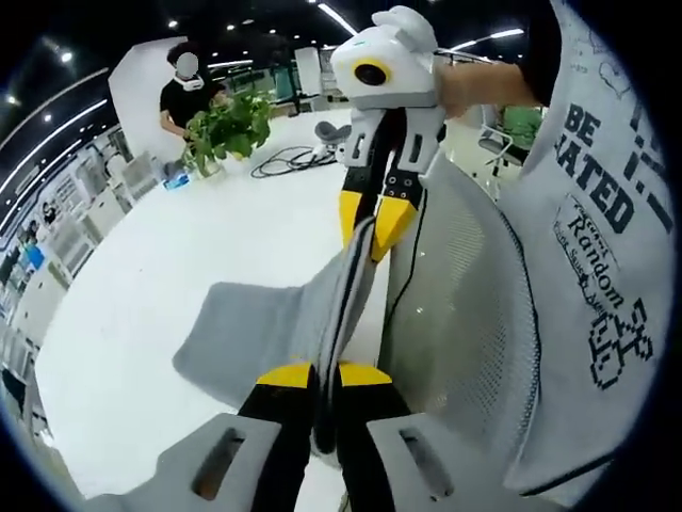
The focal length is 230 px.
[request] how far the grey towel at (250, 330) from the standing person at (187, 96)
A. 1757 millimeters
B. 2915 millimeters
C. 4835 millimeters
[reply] A
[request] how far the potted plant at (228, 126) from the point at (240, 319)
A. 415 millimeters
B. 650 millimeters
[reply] B
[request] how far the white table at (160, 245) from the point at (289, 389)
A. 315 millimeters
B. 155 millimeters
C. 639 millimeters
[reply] C
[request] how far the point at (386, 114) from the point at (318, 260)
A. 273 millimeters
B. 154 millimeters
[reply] A
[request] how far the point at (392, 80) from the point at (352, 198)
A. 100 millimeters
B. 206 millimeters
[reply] A
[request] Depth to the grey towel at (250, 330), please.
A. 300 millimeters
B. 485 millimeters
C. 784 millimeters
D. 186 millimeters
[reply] A
